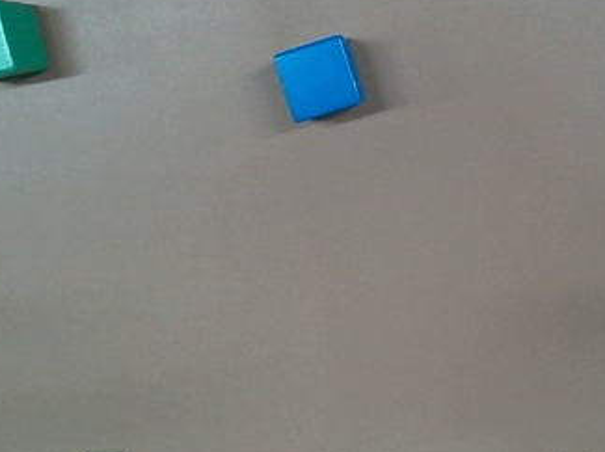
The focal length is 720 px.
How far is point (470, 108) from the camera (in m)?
0.547
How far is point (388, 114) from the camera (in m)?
0.550
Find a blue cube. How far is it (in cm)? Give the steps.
Position in the image: (321, 80)
Edge pixels: (283, 90), (354, 67)
Size in the image = √((354 - 283)² + (90 - 67)²) = 75 px
Actual size ≈ 5.2 cm
Distance = focal length × actual size / size in the image = 720 × 5.2 / 75 = 49.9 cm
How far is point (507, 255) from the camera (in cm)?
56.8
